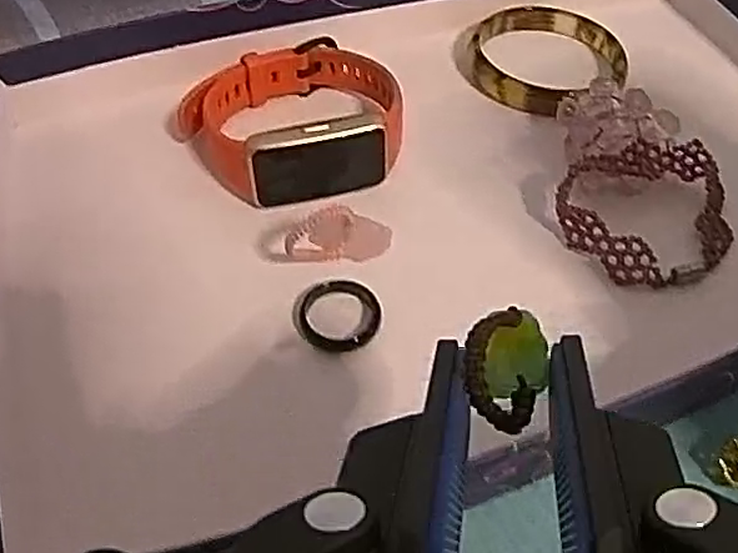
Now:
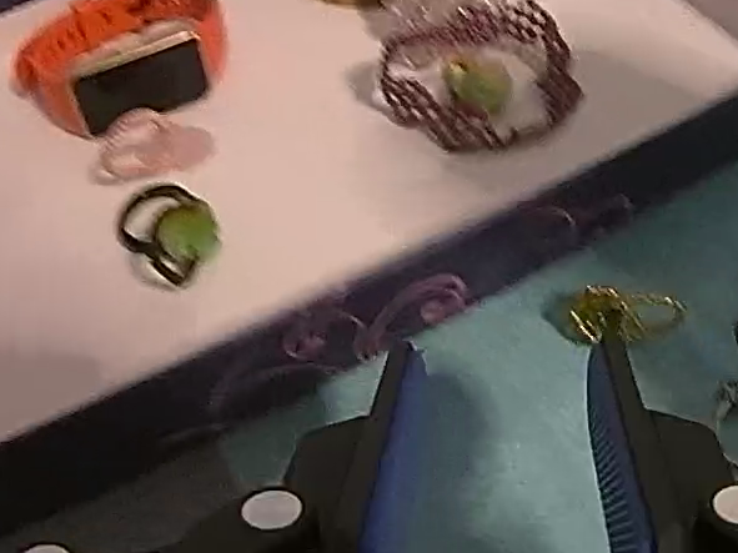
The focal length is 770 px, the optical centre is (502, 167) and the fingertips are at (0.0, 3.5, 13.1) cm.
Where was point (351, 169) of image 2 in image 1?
[518, 285]
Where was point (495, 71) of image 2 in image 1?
[660, 208]
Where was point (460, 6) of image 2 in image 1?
[633, 137]
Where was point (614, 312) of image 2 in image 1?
out of view
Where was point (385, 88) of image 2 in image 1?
[560, 211]
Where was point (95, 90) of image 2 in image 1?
[272, 161]
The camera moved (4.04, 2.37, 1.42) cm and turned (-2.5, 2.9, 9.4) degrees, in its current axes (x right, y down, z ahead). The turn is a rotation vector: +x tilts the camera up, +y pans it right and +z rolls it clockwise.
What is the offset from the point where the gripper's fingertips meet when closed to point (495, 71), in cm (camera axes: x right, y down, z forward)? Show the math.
Same point in image 1: (660, 208)
Lens distortion: small
Without the rotation = (660, 208) rotated by (2.5, -2.9, -9.4) degrees = (622, 151)
Shift in x = 622 - 495 = 127 px
Pixels from centre = 622 - 502 = 120 px
Depth = (focal length × move right - pixels from centre × move ahead) / shift = (770 × 4.04 - 120 × 1.42) / 127 = (3110.8 - 170.4) / 127 = 2940.4 / 127 = 23.2 cm
Right of the camera = (x - centre x) × depth / focal length = (495 - 502) × 23.2 / 770 = -0.2 cm
Down from the camera = (y - centre y) × depth / focal length = (71 - 167) × 23.2 / 770 = -2.9 cm
Offset = (right, down, depth) - fingertips = (-0.2, -2.9, 23.2) - (0.0, 3.5, 13.1) = (-0.2, -6.4, 10.1) cm
Between the fingers? no
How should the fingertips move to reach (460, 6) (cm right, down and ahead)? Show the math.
Same point in image 1: (633, 137)
Lens distortion: small
Without the rotation = (633, 137) rotated by (2.5, -2.9, -9.4) degrees = (584, 86)
Shift in x = 584 - 460 = 124 px
Pixels from centre = 584 - 502 = 82 px
Depth = (focal length × move right - pixels from centre × move ahead) / shift = (770 × 4.04 - 82 × 1.42) / 124 = (3110.8 - 116.44) / 124 = 2994.36 / 124 = 24.1 cm
Right of the camera = (x - centre x) × depth / focal length = (460 - 502) × 24.1 / 770 = -1.3 cm
Down from the camera = (y - centre y) × depth / focal length = (6 - 167) × 24.1 / 770 = -5.0 cm
Offset = (right, down, depth) - fingertips = (-1.3, -5.0, 24.1) - (0.0, 3.5, 13.1) = (-1.3, -8.5, 11.0) cm
Between the fingers? no
